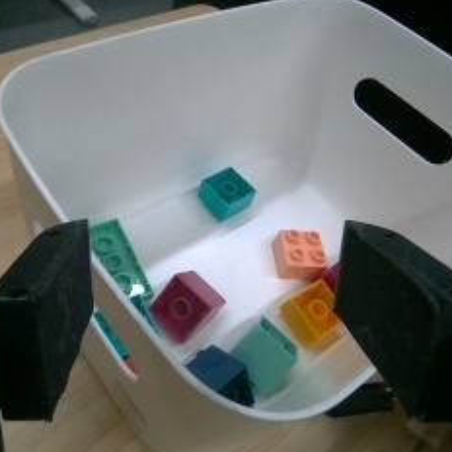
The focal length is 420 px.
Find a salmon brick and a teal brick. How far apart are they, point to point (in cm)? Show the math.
Salmon brick: pixel (299, 252), depth: about 30.4 cm
Teal brick: pixel (226, 191), depth: about 32.5 cm
Gap in the image plane: about 6.7 cm
Depth gap = 32.5 - 30.4 = 2.1 cm
Total distance = sqrt(gap in the image plane^2 + depth gap^2) = sqrt(6.7^2 + 2.1^2) = 7.0 cm
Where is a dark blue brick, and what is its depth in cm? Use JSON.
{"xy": [221, 373], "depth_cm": 23.8}
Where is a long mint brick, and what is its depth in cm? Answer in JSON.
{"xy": [119, 260], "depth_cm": 27.5}
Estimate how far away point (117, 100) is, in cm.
23.6
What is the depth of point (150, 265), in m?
0.30
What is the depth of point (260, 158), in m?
0.37
